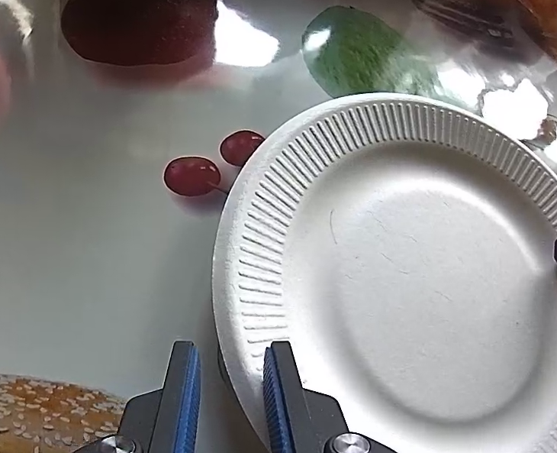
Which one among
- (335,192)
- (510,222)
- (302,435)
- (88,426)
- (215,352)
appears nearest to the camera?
(302,435)

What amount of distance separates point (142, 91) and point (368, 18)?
14.7cm

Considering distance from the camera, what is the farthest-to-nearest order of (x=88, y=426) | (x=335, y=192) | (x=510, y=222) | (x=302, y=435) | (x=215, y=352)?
(x=510, y=222) > (x=335, y=192) > (x=215, y=352) > (x=88, y=426) > (x=302, y=435)

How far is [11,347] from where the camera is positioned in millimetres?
126

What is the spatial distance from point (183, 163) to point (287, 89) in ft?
0.211

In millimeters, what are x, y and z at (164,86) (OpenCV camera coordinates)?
(-48, -61, 192)

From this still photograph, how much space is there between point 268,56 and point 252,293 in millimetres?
129

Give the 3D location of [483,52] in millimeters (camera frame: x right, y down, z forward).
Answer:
(137, -114, 274)

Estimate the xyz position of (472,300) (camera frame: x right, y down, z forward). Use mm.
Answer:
(75, 28, 168)

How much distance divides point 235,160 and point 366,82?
88mm

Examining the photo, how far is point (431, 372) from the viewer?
151 millimetres

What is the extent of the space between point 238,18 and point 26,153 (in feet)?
0.427

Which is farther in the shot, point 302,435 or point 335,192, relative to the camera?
point 335,192

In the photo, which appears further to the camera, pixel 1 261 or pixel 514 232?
pixel 514 232

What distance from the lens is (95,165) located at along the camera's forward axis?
165 millimetres

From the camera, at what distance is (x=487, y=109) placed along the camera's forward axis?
24.1cm

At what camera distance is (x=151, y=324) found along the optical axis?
0.466 ft

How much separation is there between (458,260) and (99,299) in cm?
13.3

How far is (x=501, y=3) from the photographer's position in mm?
309

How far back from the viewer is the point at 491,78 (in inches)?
10.22

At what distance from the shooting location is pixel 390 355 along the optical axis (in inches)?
5.88

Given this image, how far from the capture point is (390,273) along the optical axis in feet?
0.537

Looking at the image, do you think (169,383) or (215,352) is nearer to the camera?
(169,383)
